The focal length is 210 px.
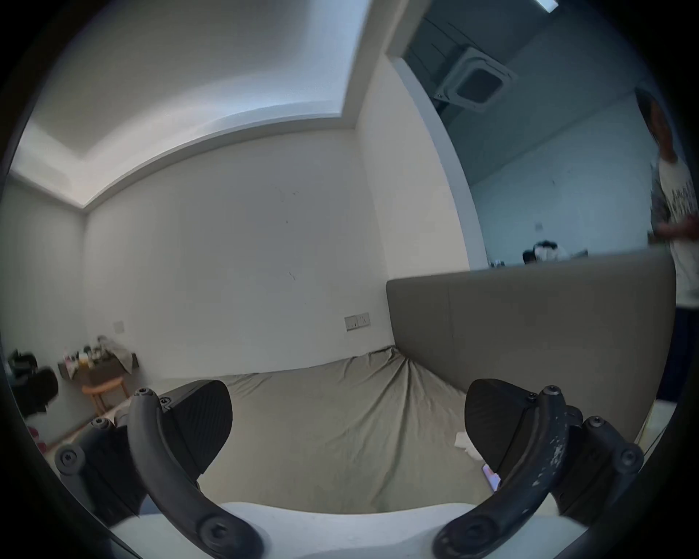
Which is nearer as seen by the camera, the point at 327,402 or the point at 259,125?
the point at 327,402

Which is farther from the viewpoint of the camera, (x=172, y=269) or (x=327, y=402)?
(x=172, y=269)

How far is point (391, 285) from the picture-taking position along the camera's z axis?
134.3 centimetres

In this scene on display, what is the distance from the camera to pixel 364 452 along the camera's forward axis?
0.510 metres

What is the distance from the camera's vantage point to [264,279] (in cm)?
135.6

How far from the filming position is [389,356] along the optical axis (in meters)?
1.306

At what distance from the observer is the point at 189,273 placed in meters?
1.250

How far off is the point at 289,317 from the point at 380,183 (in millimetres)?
1116

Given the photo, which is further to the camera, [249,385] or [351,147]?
[351,147]

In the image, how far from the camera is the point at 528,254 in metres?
2.290

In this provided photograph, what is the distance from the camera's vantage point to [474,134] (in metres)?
4.122

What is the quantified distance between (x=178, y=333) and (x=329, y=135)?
2.033 meters

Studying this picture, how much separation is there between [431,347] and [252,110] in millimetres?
2255

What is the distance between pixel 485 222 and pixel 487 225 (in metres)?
0.106

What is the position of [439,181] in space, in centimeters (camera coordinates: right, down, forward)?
(37.3, -41.0, 74.5)

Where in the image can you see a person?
[679,228]

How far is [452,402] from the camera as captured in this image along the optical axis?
668mm

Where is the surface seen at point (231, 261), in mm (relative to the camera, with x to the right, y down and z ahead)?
(-841, -131, 1319)
